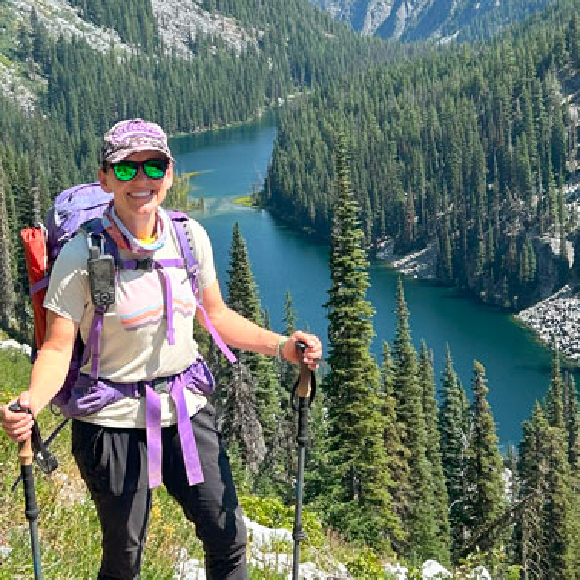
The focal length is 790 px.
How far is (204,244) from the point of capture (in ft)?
17.4

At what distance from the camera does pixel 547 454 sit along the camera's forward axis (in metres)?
56.4

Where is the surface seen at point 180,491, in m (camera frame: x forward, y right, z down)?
(5.12, -0.70, 1.28)

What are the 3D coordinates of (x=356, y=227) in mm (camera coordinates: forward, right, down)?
(33737, 2863, -2689)

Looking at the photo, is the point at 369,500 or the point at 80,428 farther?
the point at 369,500

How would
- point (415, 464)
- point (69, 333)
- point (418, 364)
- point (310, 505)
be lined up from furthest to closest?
point (418, 364)
point (415, 464)
point (310, 505)
point (69, 333)

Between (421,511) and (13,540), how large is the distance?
39000mm

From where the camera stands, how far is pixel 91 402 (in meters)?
4.74

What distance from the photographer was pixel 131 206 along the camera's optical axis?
4.69 m

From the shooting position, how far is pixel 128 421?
4.82 m

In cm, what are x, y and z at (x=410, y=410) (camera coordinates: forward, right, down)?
(4805, 726, 721)

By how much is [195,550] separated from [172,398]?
528cm

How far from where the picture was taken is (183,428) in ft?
16.1

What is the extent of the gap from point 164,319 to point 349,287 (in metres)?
28.4

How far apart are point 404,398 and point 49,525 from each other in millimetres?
41185

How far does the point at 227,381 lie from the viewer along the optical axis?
153 feet

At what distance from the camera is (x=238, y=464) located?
3452 cm

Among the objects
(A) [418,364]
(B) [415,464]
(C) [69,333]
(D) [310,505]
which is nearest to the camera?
(C) [69,333]

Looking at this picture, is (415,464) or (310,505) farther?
(415,464)

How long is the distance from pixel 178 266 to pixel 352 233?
29.0 metres

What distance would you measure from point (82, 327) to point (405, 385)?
148 ft

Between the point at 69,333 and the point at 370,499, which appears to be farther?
the point at 370,499

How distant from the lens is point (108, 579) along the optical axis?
5187 mm
